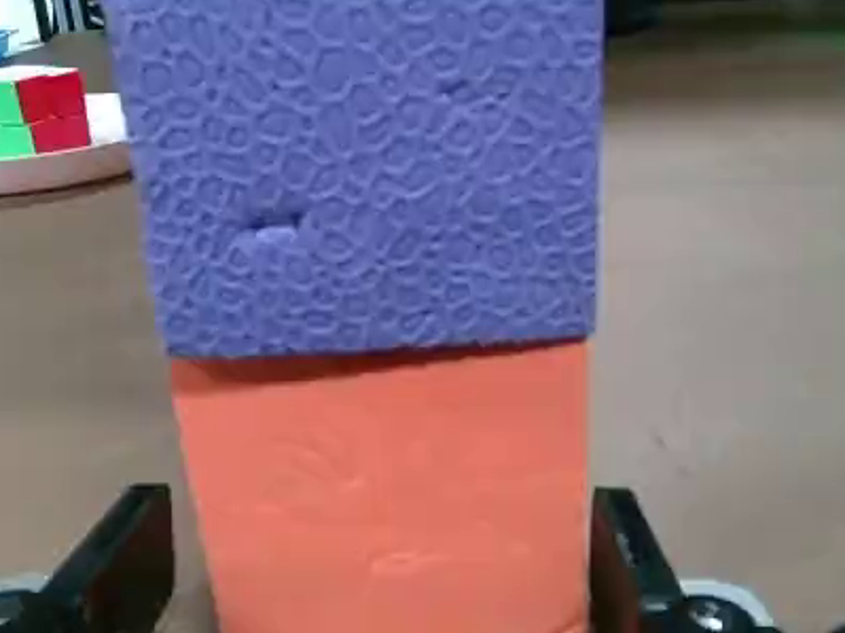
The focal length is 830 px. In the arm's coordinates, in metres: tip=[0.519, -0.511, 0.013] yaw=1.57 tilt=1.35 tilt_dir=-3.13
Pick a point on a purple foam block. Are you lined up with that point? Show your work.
Purple foam block: at (365, 102)
Where the gripper would land if lowered vertically: (392, 569)
Gap right in the picture ≈ 0.006 m, after correcting for the viewing angle (in raw pixels, the point is left of the landing spot)
Gap up in the picture ≈ -0.023 m, after correcting for the viewing angle (in raw pixels, the point is above the landing spot)
Picture right, in the arm's axes = (cos(yaw), sin(yaw)) = (cos(1.57), sin(1.57)) = (0.001, 1.000)
Picture up, in the arm's axes = (-sin(yaw), cos(yaw)) = (-1.000, 0.001)
Move = gap right × picture right + gap up × picture up = 0.006 × (0.001, 1.000) + (-0.023) × (-1.000, 0.001) = (0.023, 0.006) m
New position = tip + move = (0.519, -0.511) + (0.023, 0.006) = (0.542, -0.505) m
Distance to move = √(0.023² + 0.006²) = 0.024 m
Lined up (within 0.02 m)? 0.024 ≥ 0.02, so no
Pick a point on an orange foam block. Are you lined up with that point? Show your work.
Orange foam block: at (382, 507)
Where the gripper would land if lowered vertically: (392, 569)
Gap right in the picture ≈ 0.003 m
Gap up in the picture ≈ -0.023 m, after correcting for the viewing angle (in raw pixels, the point is above the landing spot)
Picture right, in the arm's axes = (cos(yaw), sin(yaw)) = (cos(1.57), sin(1.57)) = (0.001, 1.000)
Picture up, in the arm's axes = (-sin(yaw), cos(yaw)) = (-1.000, 0.001)
Move = gap right × picture right + gap up × picture up = 0.003 × (0.001, 1.000) + (-0.023) × (-1.000, 0.001) = (0.023, 0.003) m
New position = tip + move = (0.519, -0.511) + (0.023, 0.003) = (0.542, -0.508) m
Distance to move = √(0.023² + 0.003²) = 0.023 m
Lined up (within 0.02 m)? 0.023 ≥ 0.02, so no
